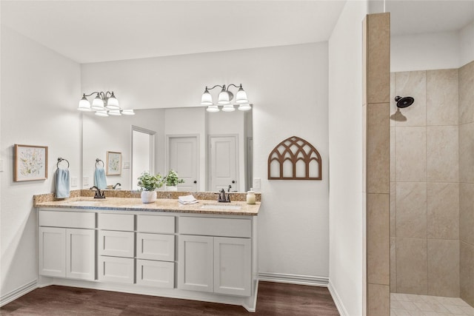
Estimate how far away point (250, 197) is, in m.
2.53
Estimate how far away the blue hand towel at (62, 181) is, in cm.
276.4
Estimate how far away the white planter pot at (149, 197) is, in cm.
263.7
